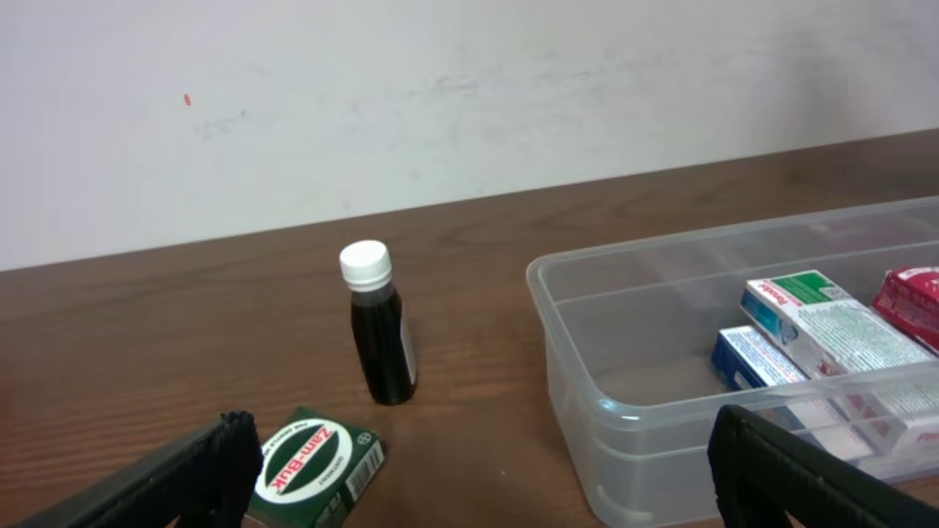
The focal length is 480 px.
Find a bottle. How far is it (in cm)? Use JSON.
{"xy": [379, 324], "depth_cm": 29.8}
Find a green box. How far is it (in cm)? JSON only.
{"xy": [324, 456], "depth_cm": 26.8}
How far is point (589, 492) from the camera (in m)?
0.252
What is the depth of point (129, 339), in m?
0.427
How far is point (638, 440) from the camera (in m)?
0.199
